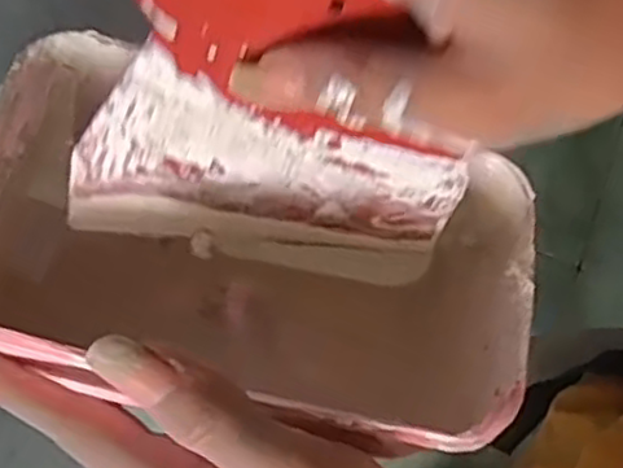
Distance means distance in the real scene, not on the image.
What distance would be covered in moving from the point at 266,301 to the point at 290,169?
0.085 m

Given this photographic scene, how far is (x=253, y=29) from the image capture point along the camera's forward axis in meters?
0.228

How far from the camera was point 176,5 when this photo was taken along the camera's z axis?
220 mm

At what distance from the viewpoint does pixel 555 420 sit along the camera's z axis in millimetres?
489

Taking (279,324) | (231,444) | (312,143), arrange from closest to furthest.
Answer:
(231,444)
(312,143)
(279,324)

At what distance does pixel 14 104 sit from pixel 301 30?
0.107m

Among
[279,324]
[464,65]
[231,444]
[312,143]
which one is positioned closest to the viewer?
[464,65]

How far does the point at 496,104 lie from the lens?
8.31 inches

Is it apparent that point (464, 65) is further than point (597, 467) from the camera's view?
No

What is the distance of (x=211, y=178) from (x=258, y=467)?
0.294ft

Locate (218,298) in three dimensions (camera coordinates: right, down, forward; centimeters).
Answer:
(-3.7, 2.6, 34.0)

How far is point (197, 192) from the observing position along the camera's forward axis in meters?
0.274

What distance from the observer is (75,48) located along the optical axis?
11.32 inches

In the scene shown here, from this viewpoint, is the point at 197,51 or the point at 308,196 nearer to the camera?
the point at 197,51

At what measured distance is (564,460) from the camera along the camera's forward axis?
0.444 m

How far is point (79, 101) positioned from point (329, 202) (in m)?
0.110

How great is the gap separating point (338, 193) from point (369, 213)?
0.016 m

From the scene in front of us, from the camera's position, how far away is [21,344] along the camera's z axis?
9.98 inches

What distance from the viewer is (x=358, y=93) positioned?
0.726 ft

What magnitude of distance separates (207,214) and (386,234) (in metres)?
0.064

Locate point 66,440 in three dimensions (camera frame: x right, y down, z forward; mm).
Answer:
(-78, 66, 272)

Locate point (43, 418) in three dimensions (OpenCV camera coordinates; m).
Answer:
(-0.086, 0.059, 0.272)

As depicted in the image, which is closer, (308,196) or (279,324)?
(308,196)
